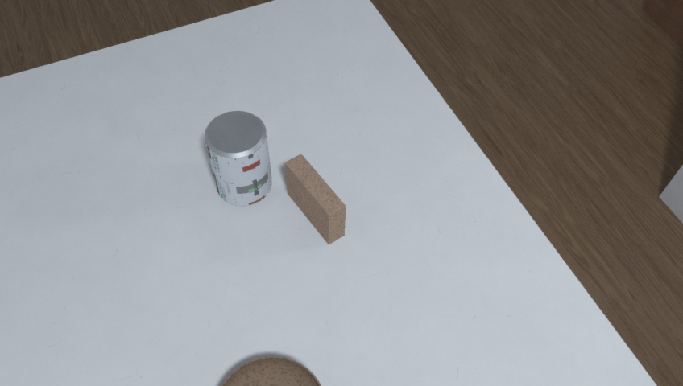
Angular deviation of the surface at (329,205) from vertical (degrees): 90°
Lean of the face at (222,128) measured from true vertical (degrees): 90°
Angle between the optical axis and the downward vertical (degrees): 35°
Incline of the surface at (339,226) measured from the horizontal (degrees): 90°
